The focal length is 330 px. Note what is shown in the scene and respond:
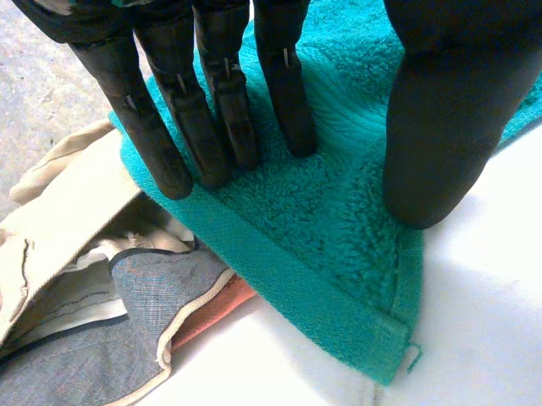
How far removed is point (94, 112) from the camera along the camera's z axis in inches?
21.88

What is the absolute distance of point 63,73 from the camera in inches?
20.66

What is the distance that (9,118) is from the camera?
487 mm

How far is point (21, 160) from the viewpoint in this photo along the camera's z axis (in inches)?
19.63

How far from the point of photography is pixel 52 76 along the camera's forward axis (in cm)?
51.7

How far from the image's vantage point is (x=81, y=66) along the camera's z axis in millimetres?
540

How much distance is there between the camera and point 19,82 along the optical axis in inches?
19.37

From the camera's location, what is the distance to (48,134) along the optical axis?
51.8cm
